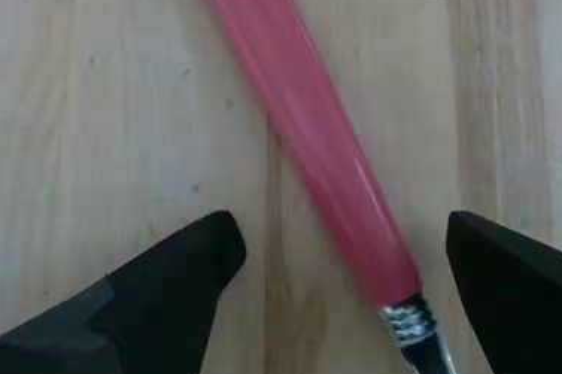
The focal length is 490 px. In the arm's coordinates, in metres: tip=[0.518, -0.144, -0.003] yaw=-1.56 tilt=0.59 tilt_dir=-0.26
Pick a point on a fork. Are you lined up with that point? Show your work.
Fork: at (309, 121)
Where the gripper would land: (330, 228)
Gap right in the image ≈ -0.007 m
Gap up in the image ≈ 0.022 m
Image right, in the arm's axes = (cos(yaw), sin(yaw)) = (cos(-1.56), sin(-1.56)) = (0.011, -1.000)
Image up, in the arm's axes = (-sin(yaw), cos(yaw)) = (1.000, 0.011)
Move = gap right × image right + gap up × image up = -0.007 × (0.011, -1.000) + 0.022 × (1.000, 0.011) = (0.022, 0.007) m
New position = tip + move = (0.518, -0.144) + (0.022, 0.007) = (0.540, -0.137) m
Distance to move = √(0.022² + 0.007²) = 0.023 m
Lined up (within 0.02 m)? 0.023 ≥ 0.02, so no
